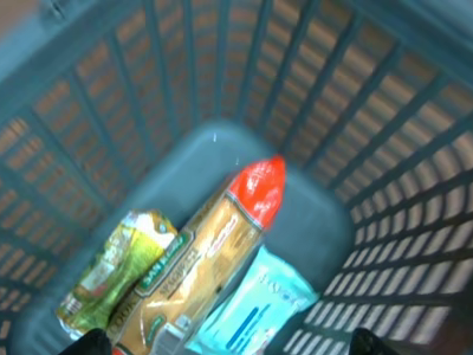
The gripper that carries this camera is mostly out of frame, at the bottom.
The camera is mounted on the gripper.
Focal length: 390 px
**The grey basket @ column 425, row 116, left or right of the fingertips, and how much? In centimeters, please.**
Roughly 15.2 cm right.

**I need the distance between the fingertips and the red-ended packet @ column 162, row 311. In centimeters, please.**
About 27.6 cm straight-line.

**if the hand moves 44 cm straight ahead, does it still fall short of the grey basket**
No.

